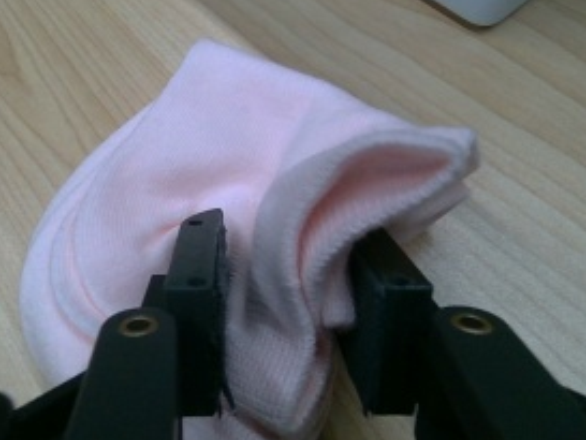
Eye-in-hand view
* **closest between pixel [449, 84] and the pink sock at [213, 162]:** the pink sock at [213, 162]
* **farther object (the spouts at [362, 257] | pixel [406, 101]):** not in this picture
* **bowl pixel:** not in view
